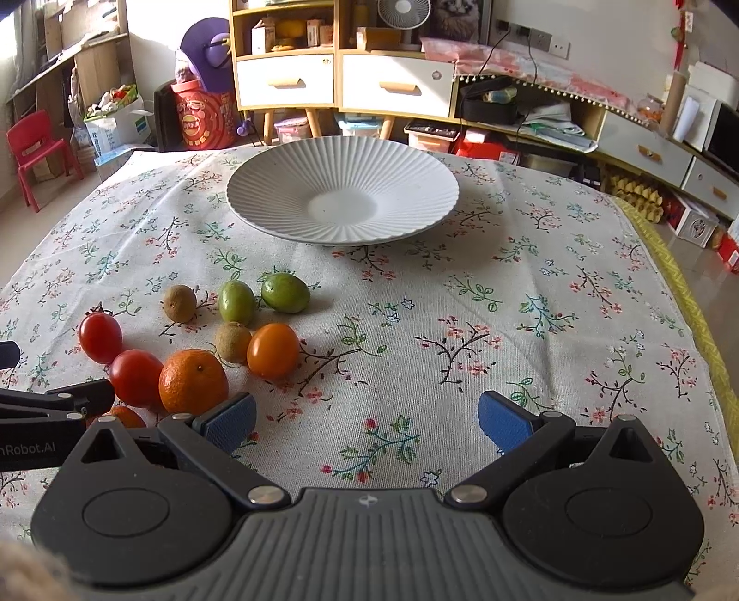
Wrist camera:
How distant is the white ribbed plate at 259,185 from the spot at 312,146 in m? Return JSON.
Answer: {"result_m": 0.090}
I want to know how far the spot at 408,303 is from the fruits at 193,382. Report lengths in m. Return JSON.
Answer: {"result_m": 0.147}
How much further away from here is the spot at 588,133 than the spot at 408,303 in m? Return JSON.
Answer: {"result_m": 0.658}
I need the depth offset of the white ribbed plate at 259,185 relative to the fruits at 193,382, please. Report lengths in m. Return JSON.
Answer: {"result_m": 0.135}
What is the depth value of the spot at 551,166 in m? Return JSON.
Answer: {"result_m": 1.028}
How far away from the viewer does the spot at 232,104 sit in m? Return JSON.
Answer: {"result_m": 1.139}
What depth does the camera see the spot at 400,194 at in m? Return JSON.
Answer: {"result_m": 0.311}
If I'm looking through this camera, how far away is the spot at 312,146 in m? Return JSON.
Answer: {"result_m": 0.342}
